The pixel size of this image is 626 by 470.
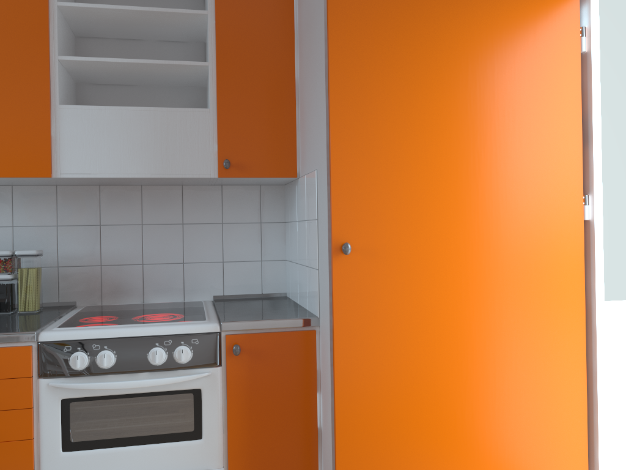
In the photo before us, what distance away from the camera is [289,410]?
199cm

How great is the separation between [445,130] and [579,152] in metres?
0.48

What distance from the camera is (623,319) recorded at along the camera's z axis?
1291 centimetres

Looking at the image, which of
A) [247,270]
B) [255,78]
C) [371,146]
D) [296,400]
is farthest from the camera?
[247,270]

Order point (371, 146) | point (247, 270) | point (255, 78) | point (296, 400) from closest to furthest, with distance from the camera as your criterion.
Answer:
point (371, 146) → point (296, 400) → point (255, 78) → point (247, 270)

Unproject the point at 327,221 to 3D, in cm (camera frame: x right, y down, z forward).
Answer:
(11, -2, 188)

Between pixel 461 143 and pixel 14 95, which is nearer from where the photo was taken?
pixel 461 143

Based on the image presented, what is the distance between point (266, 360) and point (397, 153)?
2.86 ft

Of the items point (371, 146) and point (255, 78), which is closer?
point (371, 146)

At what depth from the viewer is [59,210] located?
247 cm

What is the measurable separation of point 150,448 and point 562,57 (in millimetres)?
1965

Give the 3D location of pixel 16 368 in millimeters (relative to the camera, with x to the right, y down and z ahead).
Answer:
(-939, 467, 1813)

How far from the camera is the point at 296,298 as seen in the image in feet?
7.98

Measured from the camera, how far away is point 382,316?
178 centimetres

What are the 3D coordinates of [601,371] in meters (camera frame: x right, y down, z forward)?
(1.04, 0.49, 1.85)

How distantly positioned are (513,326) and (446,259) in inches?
12.9

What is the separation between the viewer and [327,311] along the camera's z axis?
6.25 feet

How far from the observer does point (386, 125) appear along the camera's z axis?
179cm

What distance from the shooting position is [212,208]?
8.55ft

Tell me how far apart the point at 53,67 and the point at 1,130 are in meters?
0.32

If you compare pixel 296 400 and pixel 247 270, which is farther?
pixel 247 270

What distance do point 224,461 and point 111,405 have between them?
1.47ft

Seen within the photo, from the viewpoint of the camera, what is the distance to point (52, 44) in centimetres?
214
